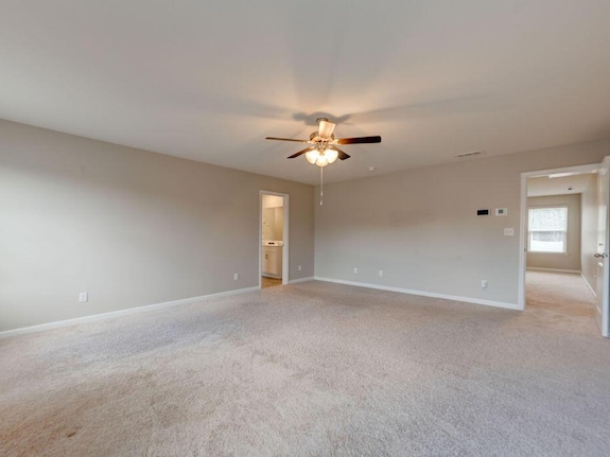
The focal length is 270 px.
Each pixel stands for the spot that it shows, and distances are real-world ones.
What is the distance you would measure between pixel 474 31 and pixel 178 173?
4337mm

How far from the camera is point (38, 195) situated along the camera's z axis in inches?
132

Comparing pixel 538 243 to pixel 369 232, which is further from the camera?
pixel 538 243

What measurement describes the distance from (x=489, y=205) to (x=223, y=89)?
14.9 ft

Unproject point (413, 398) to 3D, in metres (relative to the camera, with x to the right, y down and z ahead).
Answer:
(0.80, 1.27, 2.05)

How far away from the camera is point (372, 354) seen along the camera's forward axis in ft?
9.07

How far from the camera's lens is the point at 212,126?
131 inches

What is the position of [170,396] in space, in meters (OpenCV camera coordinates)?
(-1.02, 1.27, 2.07)

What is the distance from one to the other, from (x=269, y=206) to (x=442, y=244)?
4.65m

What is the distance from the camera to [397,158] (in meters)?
4.70

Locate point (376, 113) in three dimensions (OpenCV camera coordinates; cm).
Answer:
(76, -122, 294)

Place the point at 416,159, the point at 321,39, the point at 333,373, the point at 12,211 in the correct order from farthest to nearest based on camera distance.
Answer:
the point at 416,159
the point at 12,211
the point at 333,373
the point at 321,39

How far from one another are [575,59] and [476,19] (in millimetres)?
1019

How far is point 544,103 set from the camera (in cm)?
272

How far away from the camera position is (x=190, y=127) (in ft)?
11.1

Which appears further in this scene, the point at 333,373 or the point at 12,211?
the point at 12,211

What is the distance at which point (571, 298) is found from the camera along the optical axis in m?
5.16

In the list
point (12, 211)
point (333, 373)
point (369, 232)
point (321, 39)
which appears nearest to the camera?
point (321, 39)

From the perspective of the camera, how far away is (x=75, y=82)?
2.38 metres

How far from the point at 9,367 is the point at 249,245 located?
3.68 m

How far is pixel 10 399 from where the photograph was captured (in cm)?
201

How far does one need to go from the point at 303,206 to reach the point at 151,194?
11.6 feet

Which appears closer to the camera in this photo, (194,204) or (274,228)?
(194,204)
